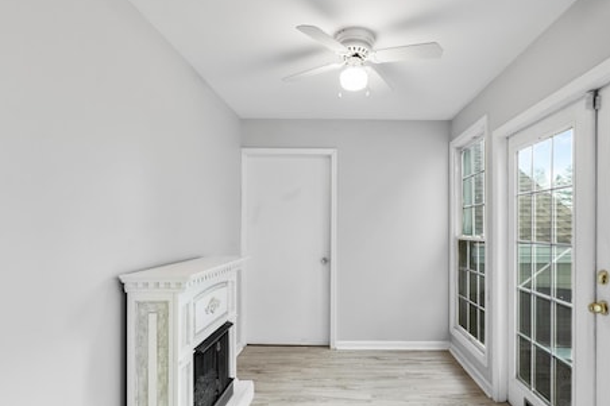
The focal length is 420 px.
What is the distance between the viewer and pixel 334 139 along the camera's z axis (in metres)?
4.40

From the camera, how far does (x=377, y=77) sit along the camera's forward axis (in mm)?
3138

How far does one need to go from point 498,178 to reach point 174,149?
2246 millimetres

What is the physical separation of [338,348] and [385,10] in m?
3.24

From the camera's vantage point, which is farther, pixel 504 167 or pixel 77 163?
pixel 504 167

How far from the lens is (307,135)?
4.43m

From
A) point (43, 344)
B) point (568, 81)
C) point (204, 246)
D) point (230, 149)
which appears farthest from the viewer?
point (230, 149)

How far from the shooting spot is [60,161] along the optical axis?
1709 millimetres

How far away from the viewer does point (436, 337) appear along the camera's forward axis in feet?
13.7

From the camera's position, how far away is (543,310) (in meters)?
2.42

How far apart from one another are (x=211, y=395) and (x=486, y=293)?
7.08ft

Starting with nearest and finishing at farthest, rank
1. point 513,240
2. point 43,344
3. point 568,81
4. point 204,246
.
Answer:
point 43,344 → point 568,81 → point 513,240 → point 204,246

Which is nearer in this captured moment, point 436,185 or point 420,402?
point 420,402

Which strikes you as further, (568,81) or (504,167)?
(504,167)

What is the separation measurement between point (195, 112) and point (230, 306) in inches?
55.5

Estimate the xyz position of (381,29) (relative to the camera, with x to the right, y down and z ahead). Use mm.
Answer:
(437, -972, 2370)

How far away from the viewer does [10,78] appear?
4.88ft

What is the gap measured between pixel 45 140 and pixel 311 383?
261 cm

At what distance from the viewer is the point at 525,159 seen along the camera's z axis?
269 centimetres

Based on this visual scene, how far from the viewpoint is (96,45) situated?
77.5 inches

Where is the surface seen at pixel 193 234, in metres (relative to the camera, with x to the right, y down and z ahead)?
(-0.78, 0.23, 3.13)

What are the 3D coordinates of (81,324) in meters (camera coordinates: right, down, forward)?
(-0.89, 0.50, 1.79)

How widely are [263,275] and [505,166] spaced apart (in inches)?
105
